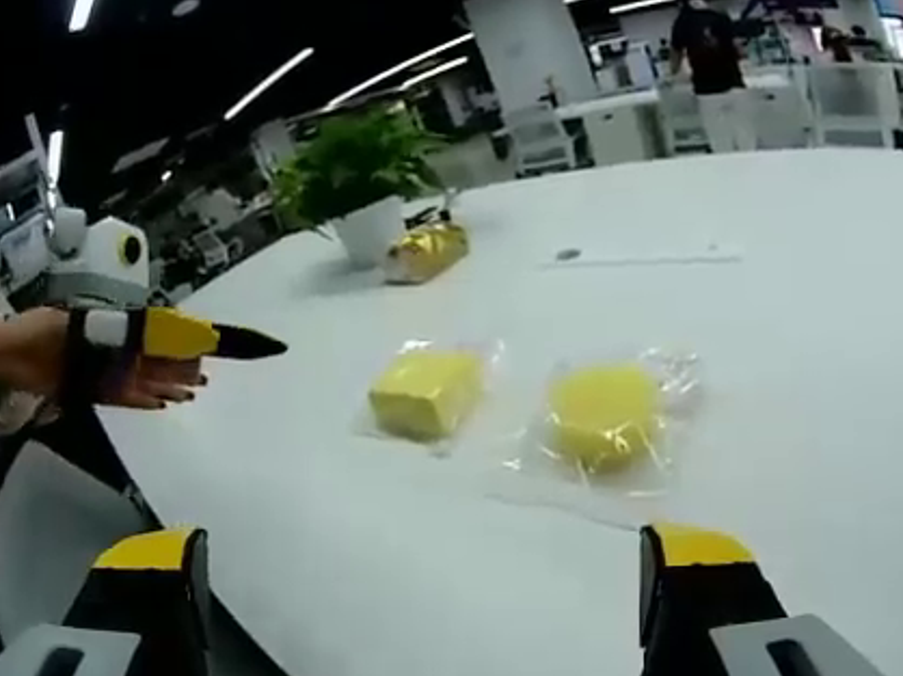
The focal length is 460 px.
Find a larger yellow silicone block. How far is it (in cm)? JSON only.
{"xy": [426, 394], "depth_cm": 37.9}
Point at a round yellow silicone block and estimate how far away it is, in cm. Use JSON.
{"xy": [603, 407], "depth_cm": 28.9}
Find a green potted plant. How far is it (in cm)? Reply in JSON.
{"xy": [348, 180], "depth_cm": 82.7}
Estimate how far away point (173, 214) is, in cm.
506.5
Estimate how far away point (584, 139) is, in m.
2.998
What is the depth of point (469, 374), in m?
0.408
